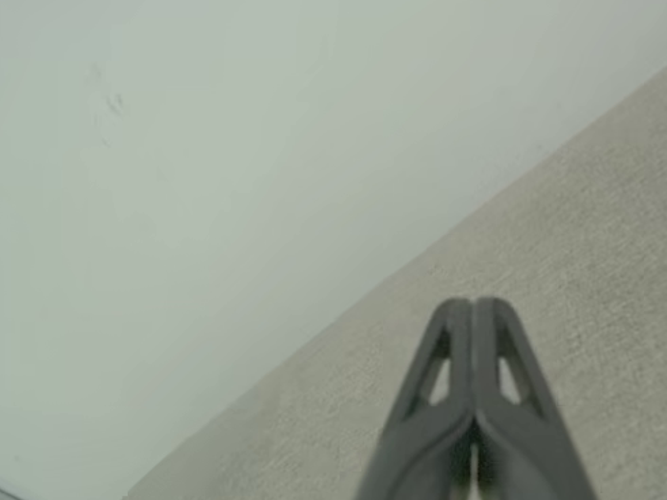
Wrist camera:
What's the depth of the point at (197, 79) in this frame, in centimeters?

65.9 centimeters or so.

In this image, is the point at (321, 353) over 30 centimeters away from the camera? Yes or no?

yes

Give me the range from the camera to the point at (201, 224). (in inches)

Estimated at 29.5 inches.

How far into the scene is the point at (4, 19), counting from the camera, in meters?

Looks like 0.679 meters.

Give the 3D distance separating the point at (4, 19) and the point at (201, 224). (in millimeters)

Just about 253 millimeters.

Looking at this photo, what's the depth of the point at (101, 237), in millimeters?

791 millimeters.

